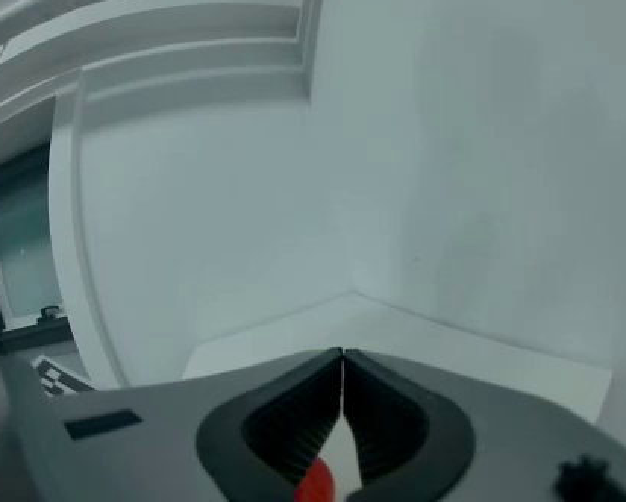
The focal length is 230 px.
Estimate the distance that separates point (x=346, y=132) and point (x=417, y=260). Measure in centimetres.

About 45.0 centimetres, straight-line.

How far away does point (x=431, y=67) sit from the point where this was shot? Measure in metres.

Close to 0.320 metres.

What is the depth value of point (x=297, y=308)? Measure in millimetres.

Estimated at 851 millimetres.

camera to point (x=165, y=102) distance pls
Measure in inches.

Depth: 27.5 inches.

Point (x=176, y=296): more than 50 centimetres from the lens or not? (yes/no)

yes

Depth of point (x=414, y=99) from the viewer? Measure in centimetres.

Depth: 38.4 centimetres.

